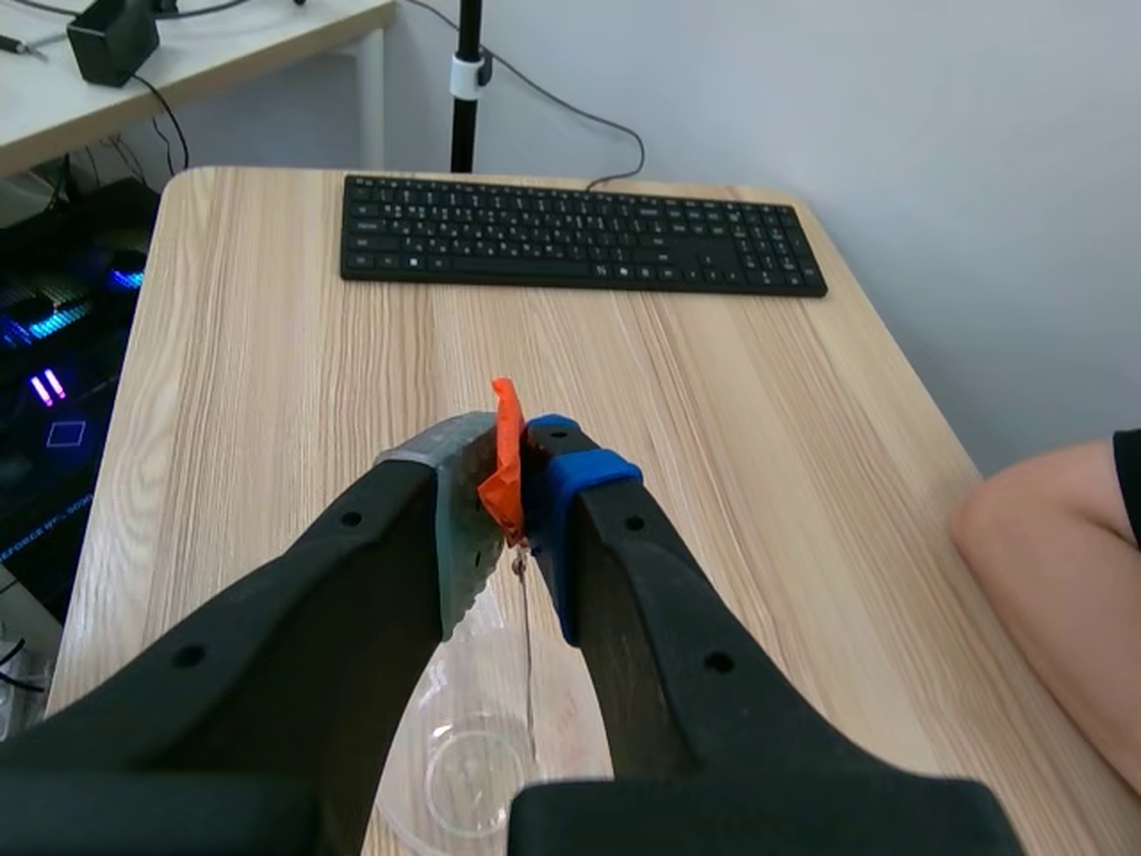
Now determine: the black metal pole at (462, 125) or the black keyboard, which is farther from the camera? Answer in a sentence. The black metal pole is the more distant one.
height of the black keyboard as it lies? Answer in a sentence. Its top is 1.9 centimetres up.
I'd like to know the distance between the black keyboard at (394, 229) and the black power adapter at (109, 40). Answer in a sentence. I'd say 31.3 centimetres.
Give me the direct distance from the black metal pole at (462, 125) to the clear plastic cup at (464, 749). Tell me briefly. About 55.0 centimetres.
